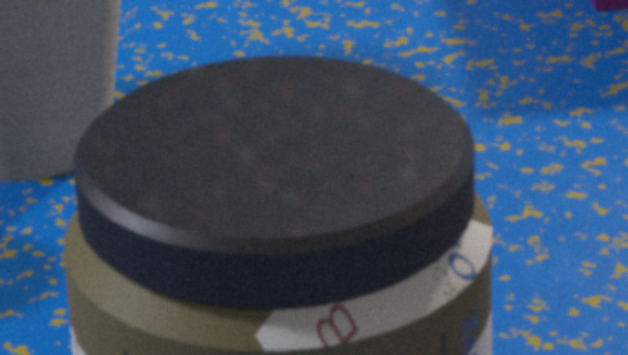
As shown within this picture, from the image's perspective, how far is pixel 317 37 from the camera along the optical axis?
30.33 inches

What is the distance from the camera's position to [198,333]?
408mm

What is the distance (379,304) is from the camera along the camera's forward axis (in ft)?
1.348

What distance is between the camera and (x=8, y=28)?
65.7 centimetres

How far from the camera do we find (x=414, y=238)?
0.409 m

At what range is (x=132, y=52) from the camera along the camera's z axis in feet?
2.510

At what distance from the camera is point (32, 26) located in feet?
2.159

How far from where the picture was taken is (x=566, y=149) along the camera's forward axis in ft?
2.286
